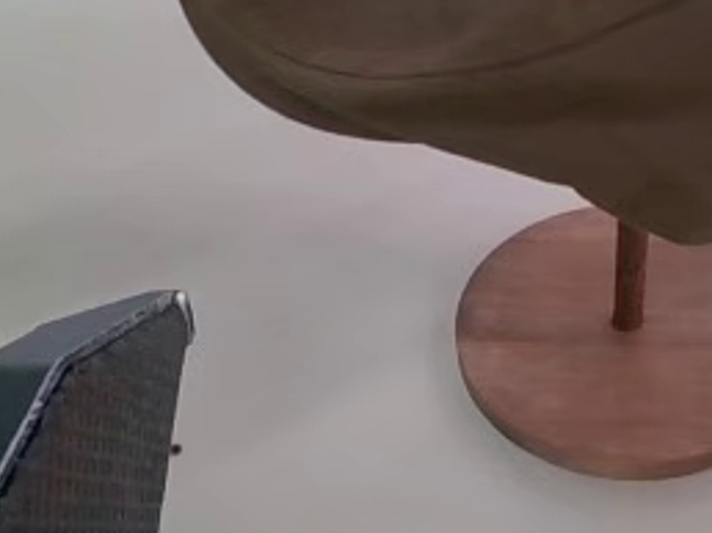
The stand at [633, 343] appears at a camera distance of 17 inches.
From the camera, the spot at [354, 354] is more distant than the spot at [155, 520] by 15 inches.
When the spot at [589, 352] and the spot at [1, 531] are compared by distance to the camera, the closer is the spot at [1, 531].
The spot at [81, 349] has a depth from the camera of 3 inches.
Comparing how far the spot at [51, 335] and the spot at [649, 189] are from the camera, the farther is the spot at [649, 189].
